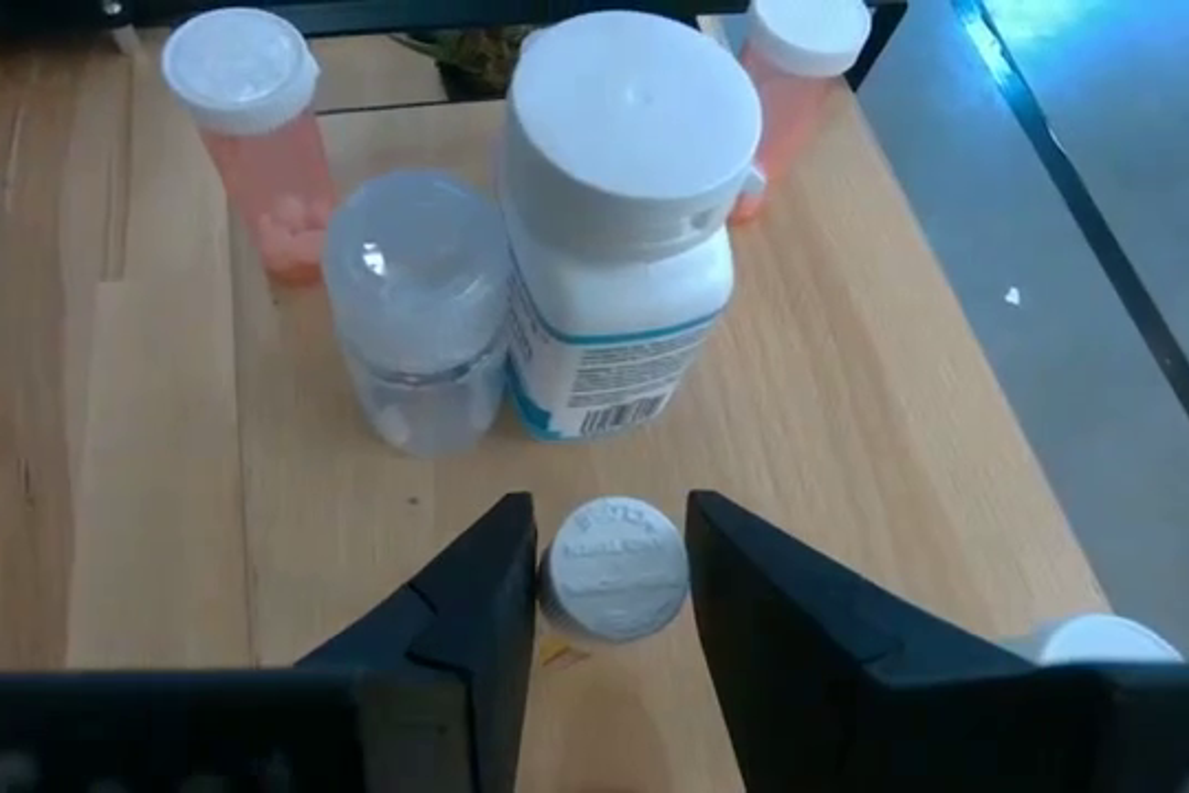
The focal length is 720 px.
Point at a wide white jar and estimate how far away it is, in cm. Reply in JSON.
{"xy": [624, 221], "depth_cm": 10.6}
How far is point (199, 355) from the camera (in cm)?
32.9
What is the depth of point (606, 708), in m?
0.151
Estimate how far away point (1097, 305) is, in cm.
151.0
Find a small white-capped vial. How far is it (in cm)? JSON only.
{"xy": [613, 567], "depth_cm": 9.0}
